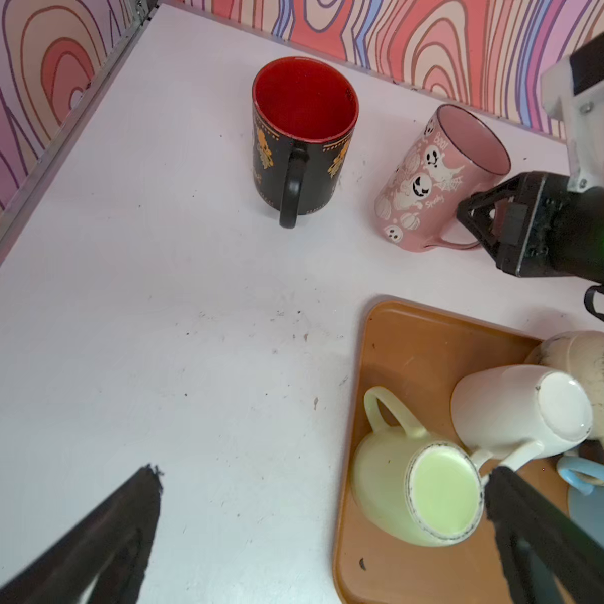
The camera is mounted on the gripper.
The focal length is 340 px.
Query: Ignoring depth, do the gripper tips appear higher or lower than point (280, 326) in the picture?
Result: Lower.
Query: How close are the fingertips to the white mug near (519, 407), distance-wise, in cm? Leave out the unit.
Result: 25.0
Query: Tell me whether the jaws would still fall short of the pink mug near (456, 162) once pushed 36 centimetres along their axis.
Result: No.
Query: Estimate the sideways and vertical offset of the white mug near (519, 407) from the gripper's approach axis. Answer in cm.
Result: 16.4 to the right and 11.6 down
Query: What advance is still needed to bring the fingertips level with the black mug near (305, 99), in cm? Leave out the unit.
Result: 36.0
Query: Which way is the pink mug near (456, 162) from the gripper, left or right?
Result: right
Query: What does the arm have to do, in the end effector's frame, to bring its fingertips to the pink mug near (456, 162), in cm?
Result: 11.8 to the right, 5.3 up and 25.2 forward
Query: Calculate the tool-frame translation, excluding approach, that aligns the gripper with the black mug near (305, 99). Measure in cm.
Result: 1.8 to the left and 10.2 up
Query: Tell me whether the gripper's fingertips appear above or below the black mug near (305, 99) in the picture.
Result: Below.
